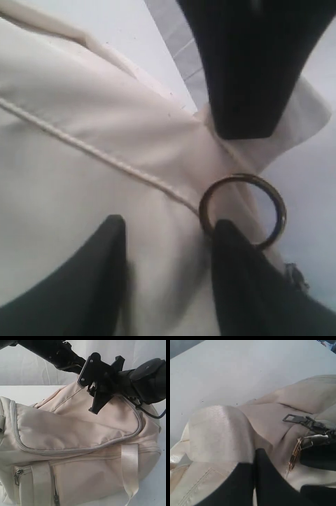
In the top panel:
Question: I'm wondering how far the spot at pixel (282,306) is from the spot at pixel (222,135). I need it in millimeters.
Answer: about 68 millimeters

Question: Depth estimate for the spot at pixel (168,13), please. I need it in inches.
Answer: about 22.9 inches

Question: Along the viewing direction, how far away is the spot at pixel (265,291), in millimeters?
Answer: about 77 millimeters

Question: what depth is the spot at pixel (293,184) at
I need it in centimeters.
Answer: about 50.5 centimeters

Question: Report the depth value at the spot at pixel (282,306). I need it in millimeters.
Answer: about 71 millimeters

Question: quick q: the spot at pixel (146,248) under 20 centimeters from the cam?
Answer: yep

